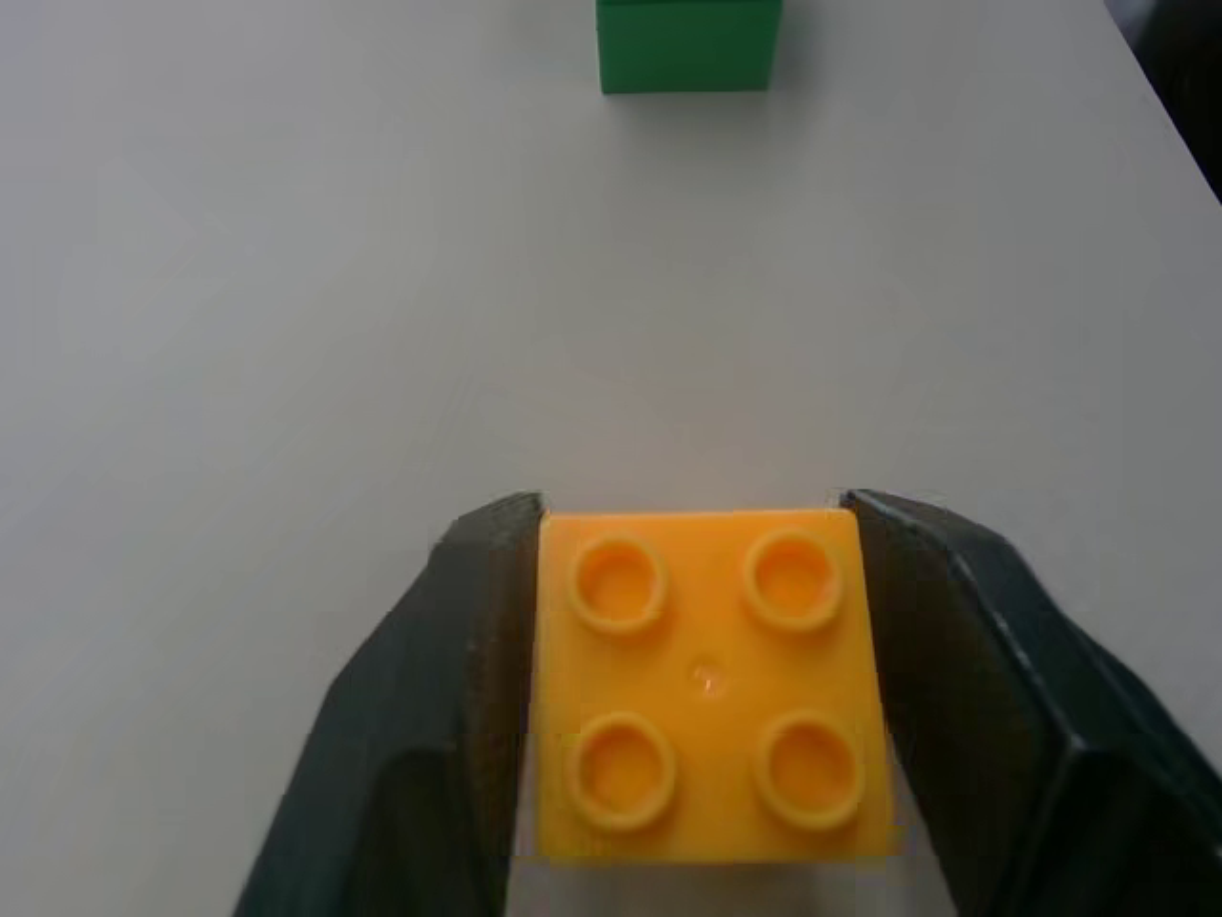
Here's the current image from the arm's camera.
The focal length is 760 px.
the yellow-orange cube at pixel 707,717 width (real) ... 3.5 cm.
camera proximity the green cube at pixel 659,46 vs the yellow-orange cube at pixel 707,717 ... The yellow-orange cube.
